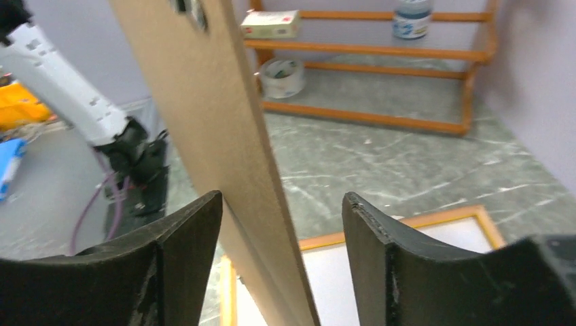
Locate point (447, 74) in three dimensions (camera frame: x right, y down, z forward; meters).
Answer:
(0.362, -0.205, 0.688)

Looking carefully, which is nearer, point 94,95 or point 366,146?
point 94,95

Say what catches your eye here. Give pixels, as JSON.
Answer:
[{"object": "board", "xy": [224, 136]}]

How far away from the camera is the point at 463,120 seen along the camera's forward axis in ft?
1.94

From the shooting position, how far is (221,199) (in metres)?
0.15

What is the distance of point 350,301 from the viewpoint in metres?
0.43

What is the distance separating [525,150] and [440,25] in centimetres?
28.8

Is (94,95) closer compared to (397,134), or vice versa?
(94,95)

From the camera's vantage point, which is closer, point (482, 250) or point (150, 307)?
point (150, 307)

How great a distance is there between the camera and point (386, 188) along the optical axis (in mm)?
544

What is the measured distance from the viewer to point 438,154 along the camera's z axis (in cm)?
57.1

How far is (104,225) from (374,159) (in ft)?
1.83

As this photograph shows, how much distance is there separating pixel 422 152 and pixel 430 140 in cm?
3.9

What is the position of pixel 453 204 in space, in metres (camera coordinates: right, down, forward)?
(0.276, 0.073, 0.505)

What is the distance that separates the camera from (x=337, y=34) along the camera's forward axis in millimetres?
656

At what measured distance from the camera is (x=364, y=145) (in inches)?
24.16

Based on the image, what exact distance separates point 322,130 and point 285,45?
197mm

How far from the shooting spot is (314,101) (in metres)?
0.71
